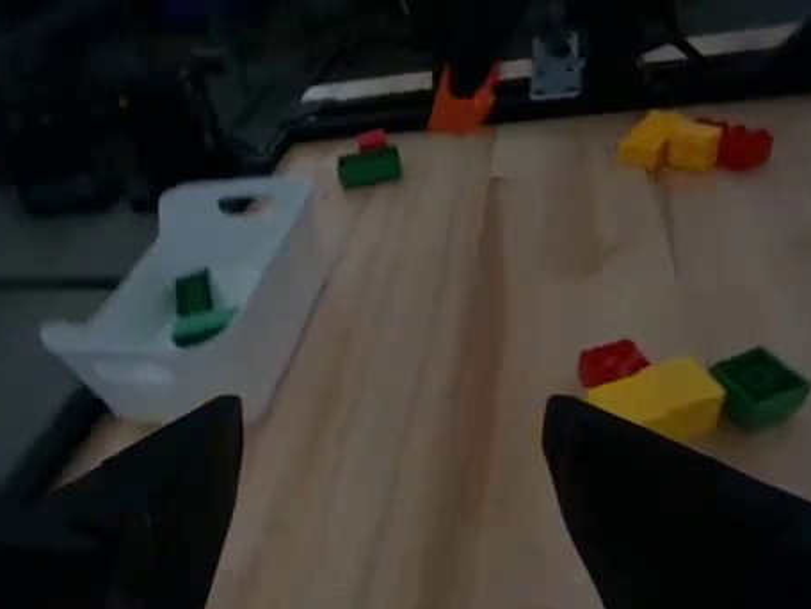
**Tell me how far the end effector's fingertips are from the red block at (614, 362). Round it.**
Approximately 10 in.

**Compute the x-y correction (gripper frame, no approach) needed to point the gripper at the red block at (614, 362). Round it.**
Right by 6 in; down by 3 in.

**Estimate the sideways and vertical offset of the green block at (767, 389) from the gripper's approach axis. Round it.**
Right by 8 in; down by 3 in.

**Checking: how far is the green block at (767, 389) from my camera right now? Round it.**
Approximately 11 in.

